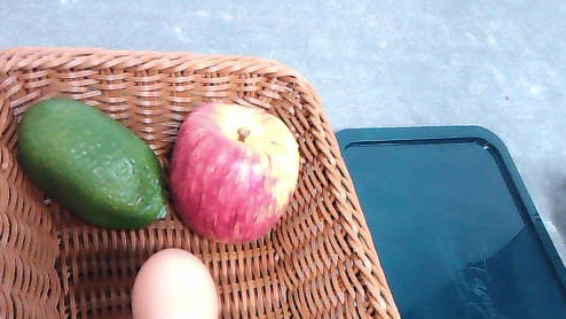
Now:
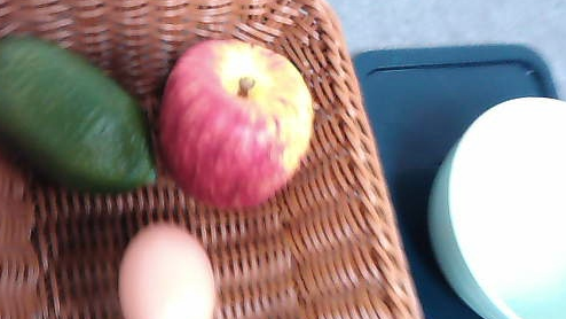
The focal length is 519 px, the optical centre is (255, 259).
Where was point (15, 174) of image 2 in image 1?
[45, 211]
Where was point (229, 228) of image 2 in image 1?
[229, 264]
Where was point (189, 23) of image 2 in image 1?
[195, 97]
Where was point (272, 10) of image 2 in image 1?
[263, 88]
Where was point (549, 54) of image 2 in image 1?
[503, 135]
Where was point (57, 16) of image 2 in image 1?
[88, 88]
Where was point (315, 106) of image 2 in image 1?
[302, 159]
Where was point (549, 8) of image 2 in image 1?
[499, 100]
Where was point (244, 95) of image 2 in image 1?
[242, 140]
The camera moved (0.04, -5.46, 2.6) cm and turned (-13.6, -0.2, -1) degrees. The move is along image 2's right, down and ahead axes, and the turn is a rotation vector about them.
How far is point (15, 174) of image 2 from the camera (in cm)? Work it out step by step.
Same point in image 1: (45, 211)
Lens distortion: small
Corrected for the turn = (45, 211) rotated by (13.6, 0.2, 1) degrees = (38, 78)
Disparity in y = 78 - 174 = -96 px
Pixels from centre = 78 - 259 = -181 px
Depth = (focal length × move down - pixels from centre × move ahead) / disparity = (519 × (-5.46) - (-181) × 2.6) / (-96) = (-2833.74 - (-470.6)) / (-96) = -2363.14 / (-96) = 24.6 cm
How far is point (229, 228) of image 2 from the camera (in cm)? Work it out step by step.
Same point in image 1: (229, 264)
Lens distortion: small
Corrected for the turn = (229, 264) rotated by (13.6, 0.2, 1) degrees = (231, 138)
Disparity in y = 138 - 228 = -90 px
Pixels from centre = 138 - 259 = -121 px
Depth = (focal length × move down - pixels from centre × move ahead) / disparity = (519 × (-5.46) - (-121) × 2.6) / (-90) = (-2833.74 - (-314.6)) / (-90) = -2519.14 / (-90) = 28.0 cm
